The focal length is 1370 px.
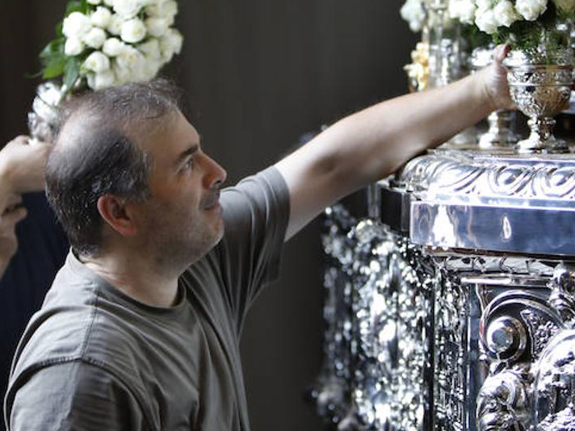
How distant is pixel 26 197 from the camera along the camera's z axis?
3356 millimetres

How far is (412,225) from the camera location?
2338 millimetres

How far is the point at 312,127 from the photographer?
3927 mm

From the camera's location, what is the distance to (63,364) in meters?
1.95

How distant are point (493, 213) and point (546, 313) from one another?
179 mm

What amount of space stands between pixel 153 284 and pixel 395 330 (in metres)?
0.80

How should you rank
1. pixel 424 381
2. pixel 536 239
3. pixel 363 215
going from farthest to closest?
pixel 363 215 > pixel 424 381 > pixel 536 239

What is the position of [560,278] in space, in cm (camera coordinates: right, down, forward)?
(42, 10, 213)

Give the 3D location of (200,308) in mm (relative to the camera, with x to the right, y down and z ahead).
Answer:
(-145, 156, 2293)

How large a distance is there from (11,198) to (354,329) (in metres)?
0.95

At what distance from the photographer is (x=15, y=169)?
2659 mm

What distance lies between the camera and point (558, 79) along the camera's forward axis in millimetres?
2404

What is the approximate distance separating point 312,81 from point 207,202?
1.76 meters

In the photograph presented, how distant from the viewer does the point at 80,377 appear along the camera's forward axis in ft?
6.36

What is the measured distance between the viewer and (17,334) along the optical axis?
306cm

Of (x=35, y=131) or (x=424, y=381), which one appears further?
(x=35, y=131)

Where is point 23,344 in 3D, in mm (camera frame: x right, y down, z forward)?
(-403, 197, 2098)

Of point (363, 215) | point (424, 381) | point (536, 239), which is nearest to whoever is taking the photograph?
point (536, 239)

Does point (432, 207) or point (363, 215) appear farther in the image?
point (363, 215)

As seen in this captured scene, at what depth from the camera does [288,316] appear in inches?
156

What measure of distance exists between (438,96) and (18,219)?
36.1 inches

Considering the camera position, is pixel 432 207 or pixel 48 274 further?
pixel 48 274

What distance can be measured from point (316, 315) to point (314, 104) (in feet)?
2.02
